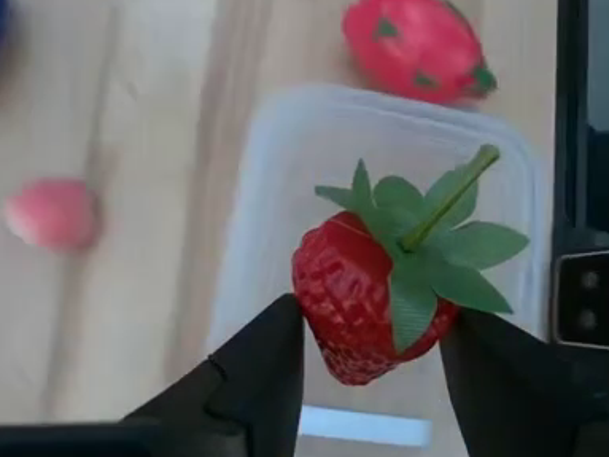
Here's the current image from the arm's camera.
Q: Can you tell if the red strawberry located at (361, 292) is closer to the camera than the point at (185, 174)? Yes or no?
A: Yes.
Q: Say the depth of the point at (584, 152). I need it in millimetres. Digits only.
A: 270
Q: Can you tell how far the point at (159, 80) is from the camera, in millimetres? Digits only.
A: 248
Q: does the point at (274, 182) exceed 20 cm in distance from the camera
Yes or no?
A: Yes.
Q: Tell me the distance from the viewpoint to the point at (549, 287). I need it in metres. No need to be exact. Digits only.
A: 0.25
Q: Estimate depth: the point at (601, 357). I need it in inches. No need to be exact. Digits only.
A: 9
